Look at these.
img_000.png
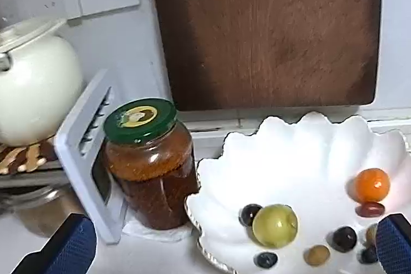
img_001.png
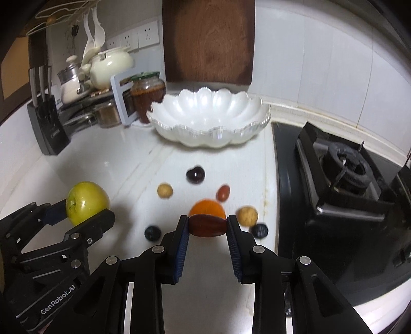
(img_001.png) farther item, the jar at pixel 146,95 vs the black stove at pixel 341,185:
The jar
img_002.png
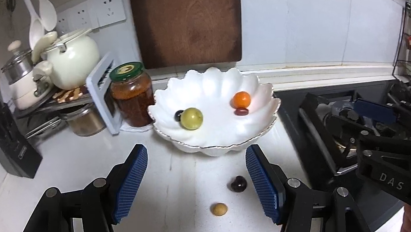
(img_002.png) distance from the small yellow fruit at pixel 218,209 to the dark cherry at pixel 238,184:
2.1 inches
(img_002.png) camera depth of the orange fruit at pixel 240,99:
16.6 inches
